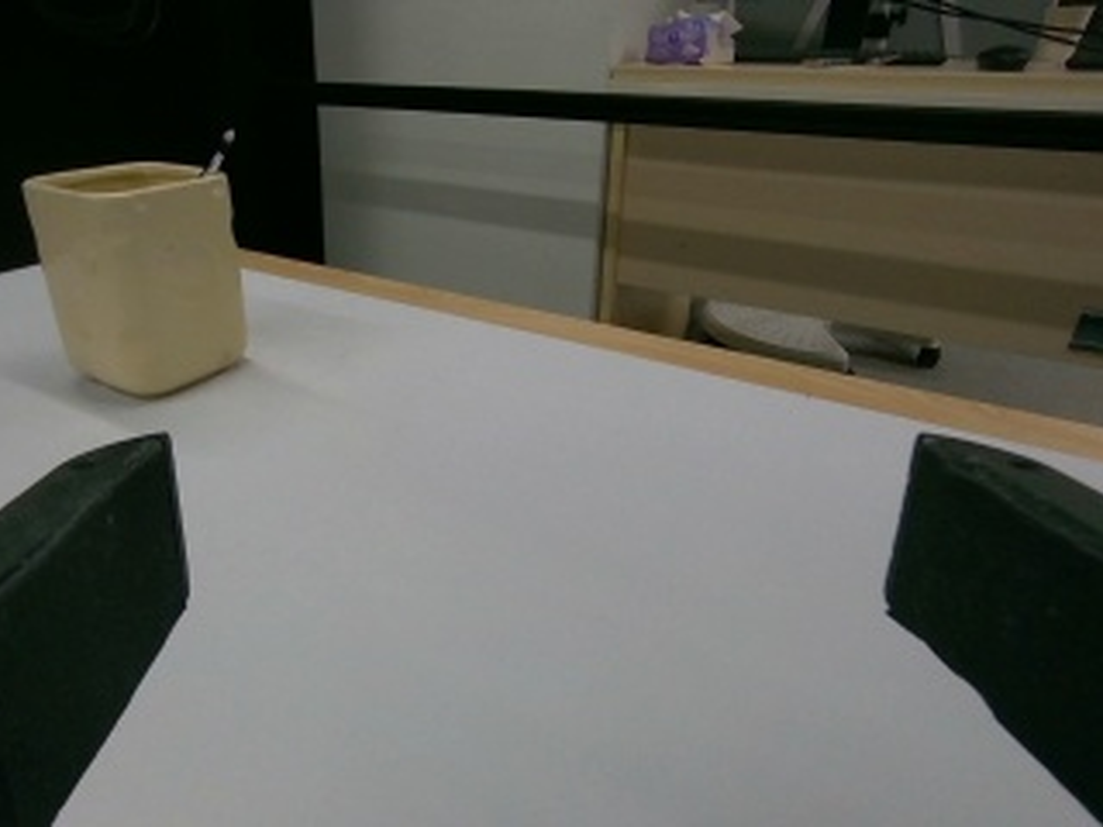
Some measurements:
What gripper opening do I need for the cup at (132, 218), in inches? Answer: Around 3.8 in.
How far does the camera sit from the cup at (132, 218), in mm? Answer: Around 358 mm.
